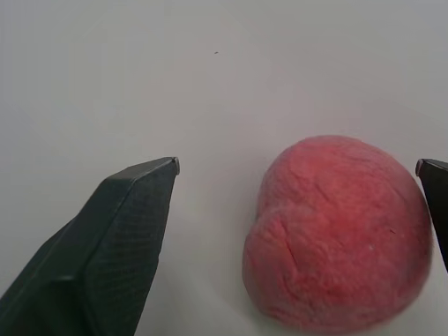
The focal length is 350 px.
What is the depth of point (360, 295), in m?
0.075
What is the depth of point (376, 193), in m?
0.083
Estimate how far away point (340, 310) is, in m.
0.076
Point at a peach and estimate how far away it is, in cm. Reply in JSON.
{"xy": [339, 235], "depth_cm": 7.8}
